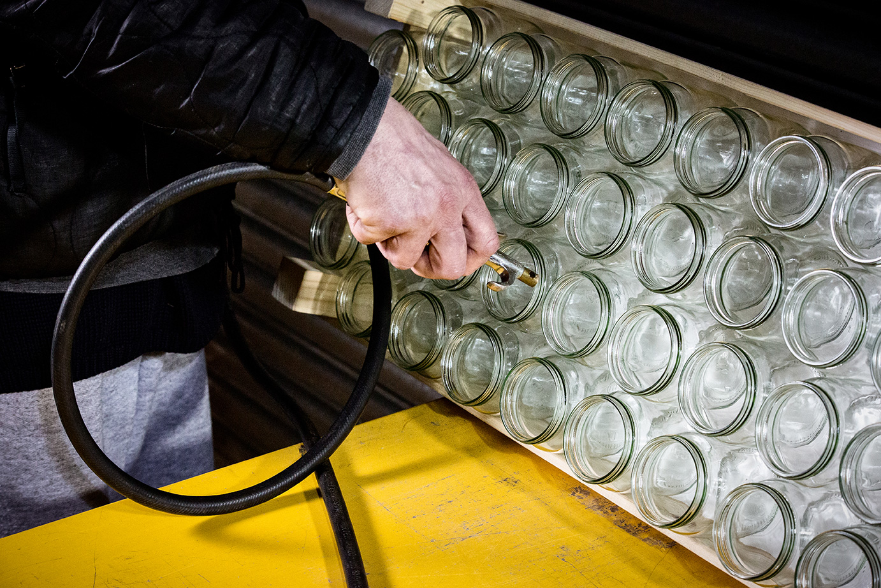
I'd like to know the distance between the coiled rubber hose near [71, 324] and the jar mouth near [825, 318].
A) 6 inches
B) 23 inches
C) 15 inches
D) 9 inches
B

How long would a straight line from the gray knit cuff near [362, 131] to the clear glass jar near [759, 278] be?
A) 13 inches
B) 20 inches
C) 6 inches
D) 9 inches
A

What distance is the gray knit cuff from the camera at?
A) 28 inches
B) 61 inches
A

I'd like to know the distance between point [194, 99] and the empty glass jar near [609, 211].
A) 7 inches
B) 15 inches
B

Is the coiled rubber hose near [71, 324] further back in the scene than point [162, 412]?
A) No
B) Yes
A

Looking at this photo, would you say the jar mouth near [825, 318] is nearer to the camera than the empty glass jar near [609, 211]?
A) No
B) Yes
B

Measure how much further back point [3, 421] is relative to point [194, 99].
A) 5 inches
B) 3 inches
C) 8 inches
C

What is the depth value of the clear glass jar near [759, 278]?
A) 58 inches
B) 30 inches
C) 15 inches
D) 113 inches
B

